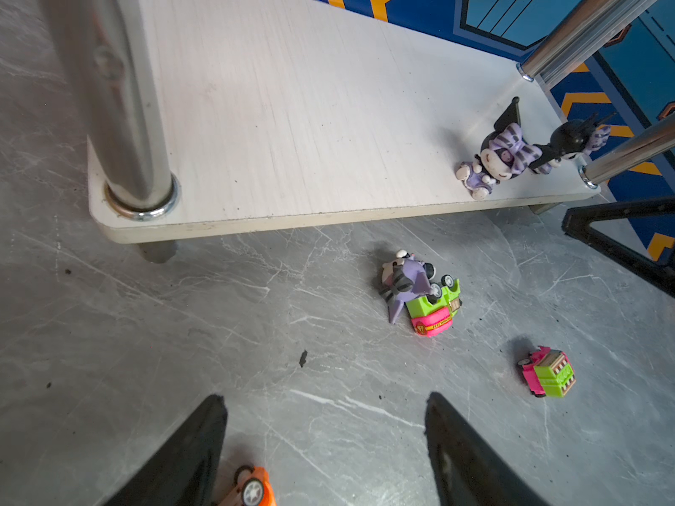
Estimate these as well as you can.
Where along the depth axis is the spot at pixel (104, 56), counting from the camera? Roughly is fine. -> 7cm
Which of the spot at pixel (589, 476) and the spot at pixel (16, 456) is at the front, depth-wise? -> the spot at pixel (16, 456)
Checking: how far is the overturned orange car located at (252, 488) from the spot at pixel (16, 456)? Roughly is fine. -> 11cm
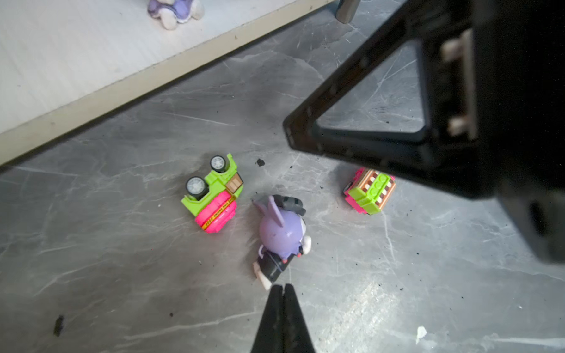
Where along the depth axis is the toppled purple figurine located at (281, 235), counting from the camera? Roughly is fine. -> 14cm
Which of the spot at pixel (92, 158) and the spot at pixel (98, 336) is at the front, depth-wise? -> the spot at pixel (98, 336)
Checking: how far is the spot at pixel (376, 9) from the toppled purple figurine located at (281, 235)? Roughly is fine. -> 33cm
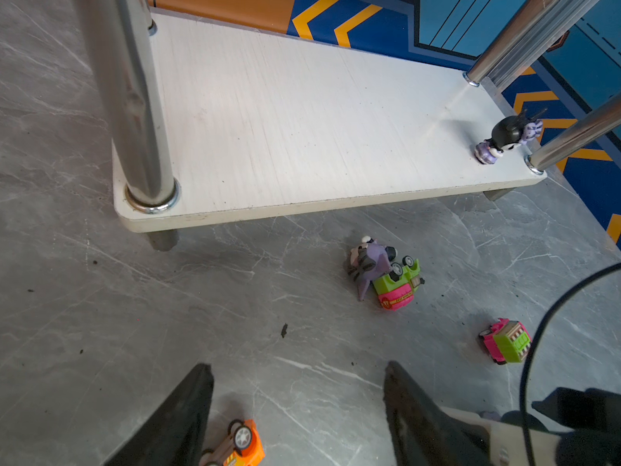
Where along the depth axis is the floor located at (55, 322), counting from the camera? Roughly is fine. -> 16cm
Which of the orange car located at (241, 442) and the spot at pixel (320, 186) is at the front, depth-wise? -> the orange car located at (241, 442)
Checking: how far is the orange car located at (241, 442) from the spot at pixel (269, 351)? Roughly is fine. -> 6cm
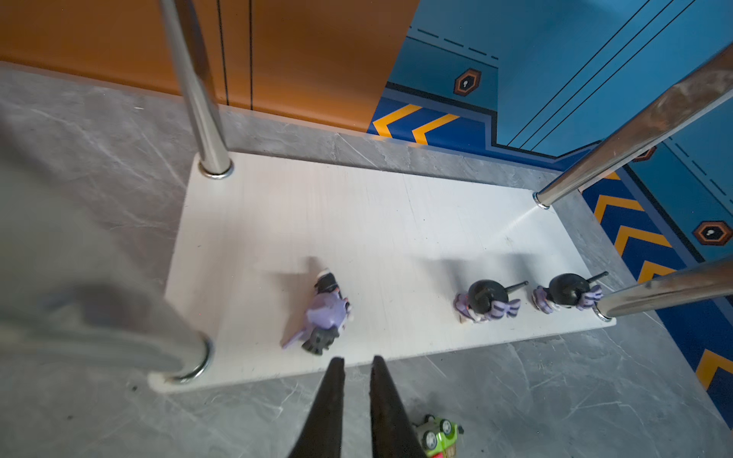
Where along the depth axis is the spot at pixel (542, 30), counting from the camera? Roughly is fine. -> 38cm
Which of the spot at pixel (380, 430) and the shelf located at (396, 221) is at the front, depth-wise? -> the spot at pixel (380, 430)
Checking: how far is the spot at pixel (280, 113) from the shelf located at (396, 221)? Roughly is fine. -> 28cm
